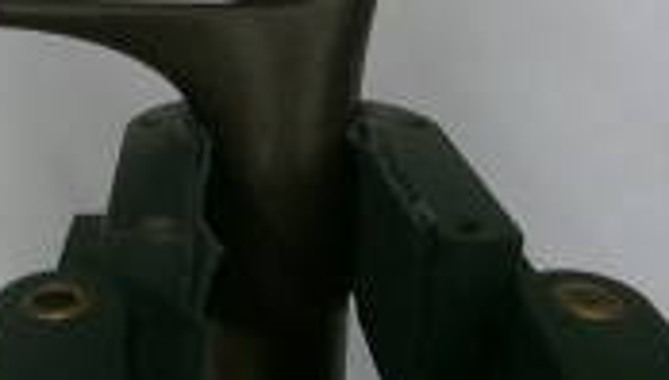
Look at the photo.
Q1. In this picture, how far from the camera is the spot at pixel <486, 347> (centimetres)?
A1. The camera is 7.9 cm from the spot at pixel <486, 347>.

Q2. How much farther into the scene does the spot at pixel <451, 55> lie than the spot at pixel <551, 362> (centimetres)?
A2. Just about 11.3 cm.

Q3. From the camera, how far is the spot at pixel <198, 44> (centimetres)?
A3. 8.9 cm or so.

